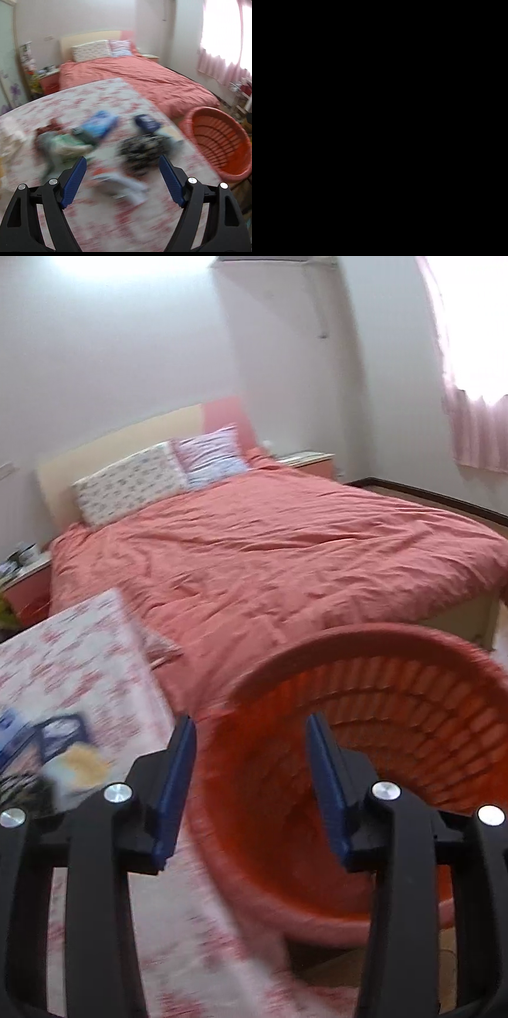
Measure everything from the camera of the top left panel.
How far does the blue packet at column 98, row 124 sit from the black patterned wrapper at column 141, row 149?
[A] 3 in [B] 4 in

B

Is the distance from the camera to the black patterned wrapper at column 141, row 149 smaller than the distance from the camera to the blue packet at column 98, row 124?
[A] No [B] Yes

B

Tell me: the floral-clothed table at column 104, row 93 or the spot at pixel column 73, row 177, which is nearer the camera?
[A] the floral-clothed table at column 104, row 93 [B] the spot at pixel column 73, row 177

B

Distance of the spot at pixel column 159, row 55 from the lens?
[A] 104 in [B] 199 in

A

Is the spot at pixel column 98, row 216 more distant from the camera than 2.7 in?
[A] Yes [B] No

A

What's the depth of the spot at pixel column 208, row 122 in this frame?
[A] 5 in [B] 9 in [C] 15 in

C

